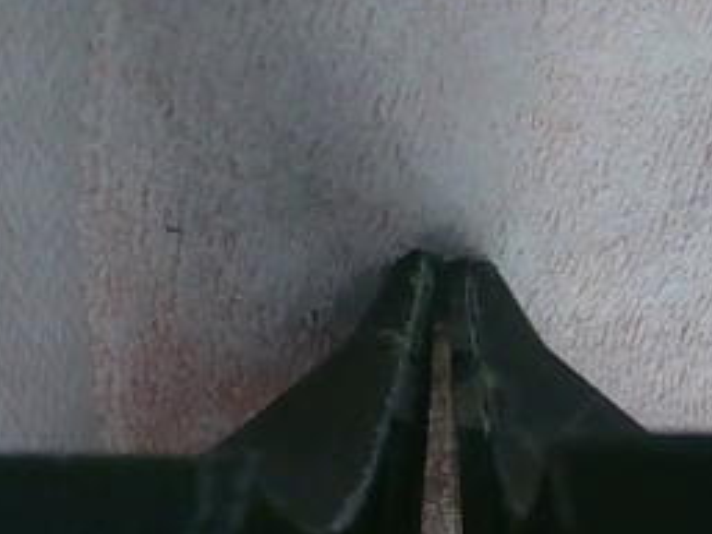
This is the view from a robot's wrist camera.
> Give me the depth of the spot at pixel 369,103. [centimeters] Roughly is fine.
about 14 centimeters
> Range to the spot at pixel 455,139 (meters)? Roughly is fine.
about 0.14 meters
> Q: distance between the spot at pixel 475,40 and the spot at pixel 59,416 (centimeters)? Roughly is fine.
about 7 centimeters
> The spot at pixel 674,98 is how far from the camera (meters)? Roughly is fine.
about 0.14 meters
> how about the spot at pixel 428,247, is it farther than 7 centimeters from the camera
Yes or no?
yes
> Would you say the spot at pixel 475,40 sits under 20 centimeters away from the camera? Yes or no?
yes
